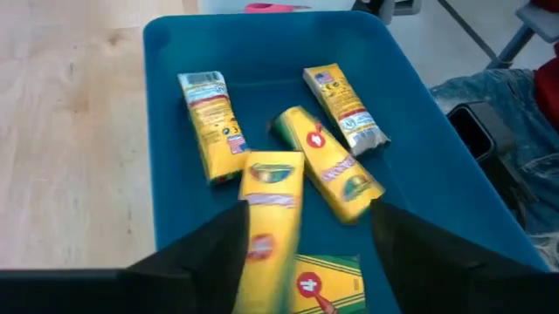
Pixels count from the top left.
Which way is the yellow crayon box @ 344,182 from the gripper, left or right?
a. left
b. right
b
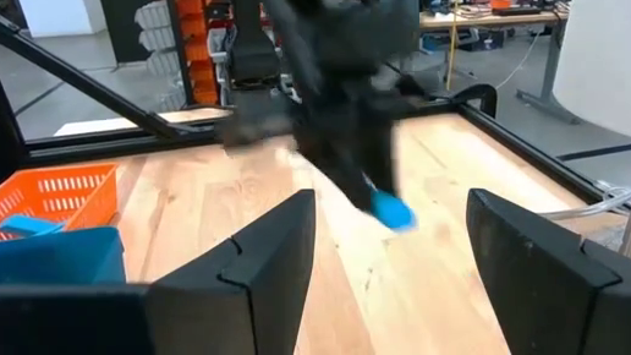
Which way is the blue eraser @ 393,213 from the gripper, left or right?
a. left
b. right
b
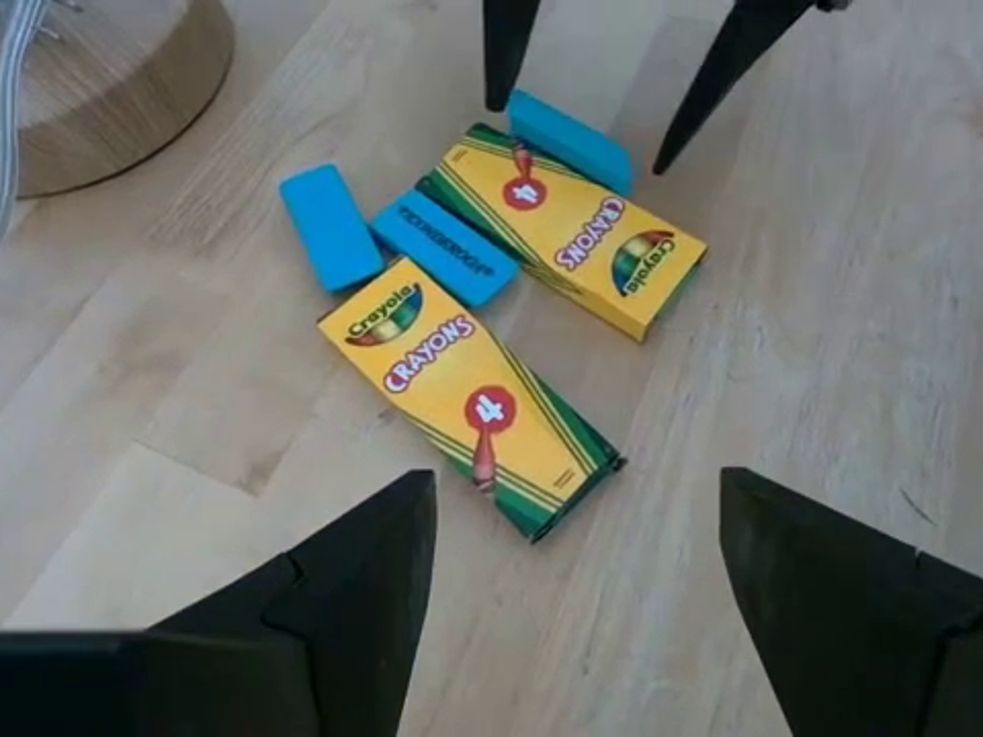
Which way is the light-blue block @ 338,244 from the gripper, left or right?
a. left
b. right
a
